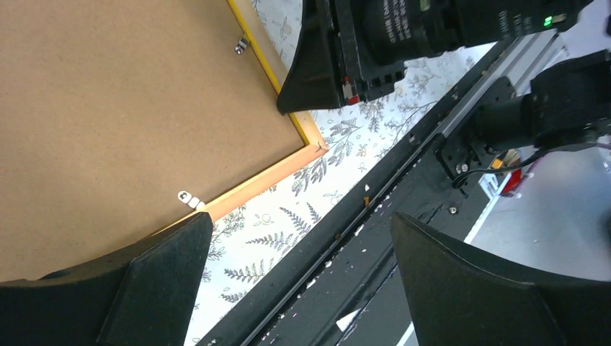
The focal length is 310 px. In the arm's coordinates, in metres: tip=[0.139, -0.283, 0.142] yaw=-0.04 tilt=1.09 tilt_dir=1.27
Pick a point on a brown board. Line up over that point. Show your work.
Brown board: pixel (140, 119)
Where the gripper would land: (235, 218)
Error right in the image ≈ -0.078 m
Error up in the image ≈ 0.075 m
Image right, in the arm's axes = (cos(yaw), sin(yaw)) = (cos(-0.04), sin(-0.04)) = (0.999, -0.040)
Image up, in the arm's axes = (-sin(yaw), cos(yaw)) = (0.040, 0.999)
Move = error right × image right + error up × image up = -0.078 × (0.999, -0.040) + 0.075 × (0.040, 0.999) = (-0.075, 0.078) m
Goal = tip + move = (0.139, -0.283) + (-0.075, 0.078) = (0.064, -0.205) m
Length of the move = √((-0.075)² + 0.078²) = 0.108 m
Lined up to begin with (within 0.02 m)? 0.108 ≥ 0.02, so no
